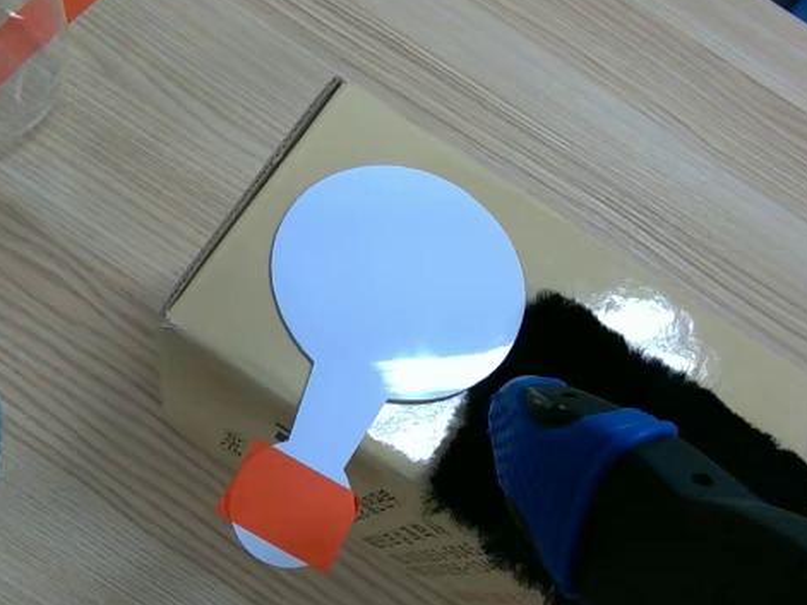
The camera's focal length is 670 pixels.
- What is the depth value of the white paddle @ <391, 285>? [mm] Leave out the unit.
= 181
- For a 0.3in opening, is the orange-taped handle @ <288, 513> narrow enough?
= No.
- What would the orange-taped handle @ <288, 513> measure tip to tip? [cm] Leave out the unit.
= 3.0
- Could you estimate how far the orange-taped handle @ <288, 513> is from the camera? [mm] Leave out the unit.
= 159
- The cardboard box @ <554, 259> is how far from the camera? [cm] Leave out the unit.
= 19.4
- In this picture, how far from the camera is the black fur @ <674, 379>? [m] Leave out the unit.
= 0.180
